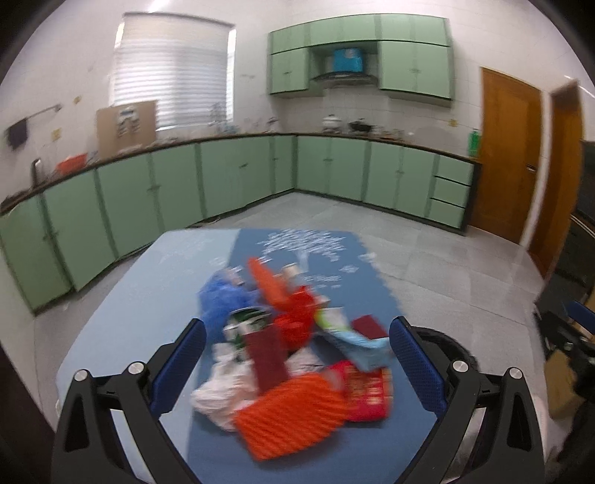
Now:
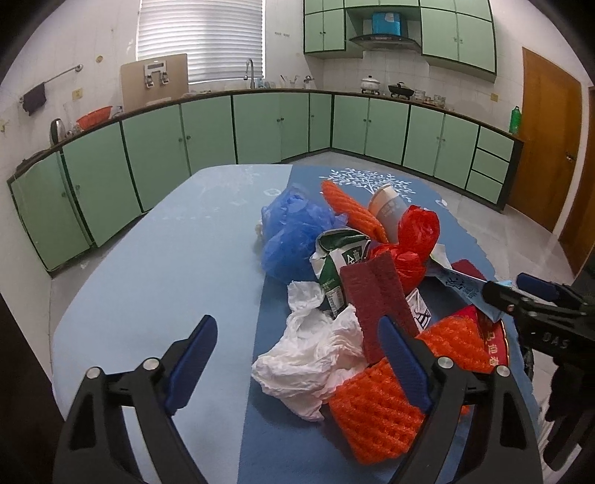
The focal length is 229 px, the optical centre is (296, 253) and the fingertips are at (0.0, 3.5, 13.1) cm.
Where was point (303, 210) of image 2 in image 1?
[220, 296]
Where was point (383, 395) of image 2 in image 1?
[262, 417]
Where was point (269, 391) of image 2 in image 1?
[197, 409]
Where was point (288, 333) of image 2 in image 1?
[213, 376]
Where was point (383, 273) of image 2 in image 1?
[271, 340]
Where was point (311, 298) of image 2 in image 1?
[227, 354]
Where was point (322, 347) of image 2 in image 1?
[226, 385]
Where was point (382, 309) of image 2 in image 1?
[268, 363]
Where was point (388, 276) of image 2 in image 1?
[274, 341]
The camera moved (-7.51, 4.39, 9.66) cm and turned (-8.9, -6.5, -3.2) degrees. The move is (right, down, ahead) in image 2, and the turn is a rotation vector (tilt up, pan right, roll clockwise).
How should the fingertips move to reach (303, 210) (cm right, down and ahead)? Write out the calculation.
Match in image 1: (220, 296)
Lens distortion: too large to triangulate
Estimated depth: about 19.8 cm
Right of the camera = (x - centre x) * depth / focal length = (303 - 296) * 19.8 / 229 = 0.6 cm
Down from the camera = (y - centre y) * depth / focal length = (210 - 253) * 19.8 / 229 = -3.7 cm
From the fingertips = (right, down, depth) - fingertips = (0.6, -3.7, 19.8) - (0.0, 3.5, 13.1) = (0.6, -7.2, 6.7) cm
Between the fingers? no
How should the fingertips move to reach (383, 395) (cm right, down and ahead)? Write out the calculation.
Match in image 1: (262, 417)
Lens distortion: too large to triangulate
Estimated depth: about 11.3 cm
Right of the camera: about 5.3 cm
Down from the camera: about 8.7 cm
From the fingertips = (right, down, depth) - fingertips = (5.3, 8.7, 11.3) - (0.0, 3.5, 13.1) = (5.3, 5.2, -1.8) cm
Between the fingers? no
